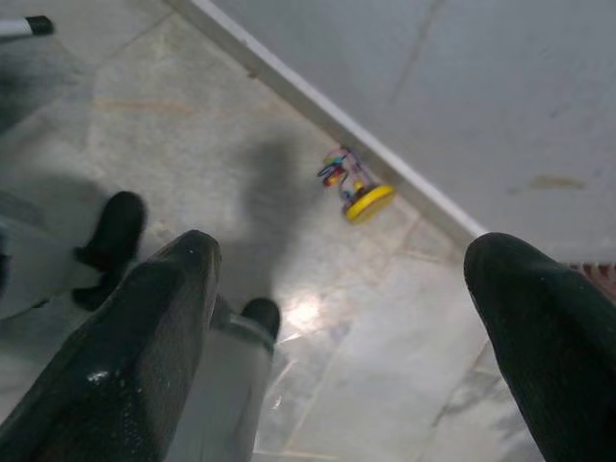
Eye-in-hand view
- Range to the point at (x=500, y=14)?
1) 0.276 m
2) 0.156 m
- 1)
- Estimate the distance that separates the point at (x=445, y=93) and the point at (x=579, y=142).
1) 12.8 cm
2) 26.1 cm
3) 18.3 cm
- 1)
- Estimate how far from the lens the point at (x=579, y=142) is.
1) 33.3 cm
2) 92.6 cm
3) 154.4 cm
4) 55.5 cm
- 1)
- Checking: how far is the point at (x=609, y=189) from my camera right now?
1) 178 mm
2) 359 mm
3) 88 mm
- 2)
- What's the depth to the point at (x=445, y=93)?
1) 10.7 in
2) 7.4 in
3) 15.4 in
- 3)
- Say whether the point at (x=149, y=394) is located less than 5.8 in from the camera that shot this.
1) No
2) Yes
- 2)
